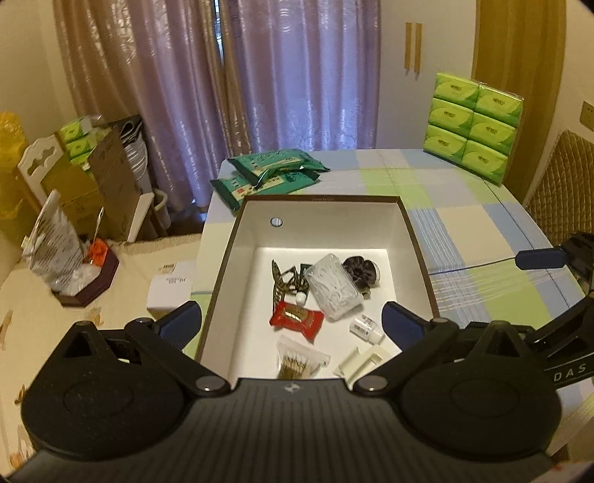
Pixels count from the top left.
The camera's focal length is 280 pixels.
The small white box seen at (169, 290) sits 21.4 in from the camera.
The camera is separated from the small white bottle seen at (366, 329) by 13.5 in.
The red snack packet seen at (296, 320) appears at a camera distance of 14.2 in.
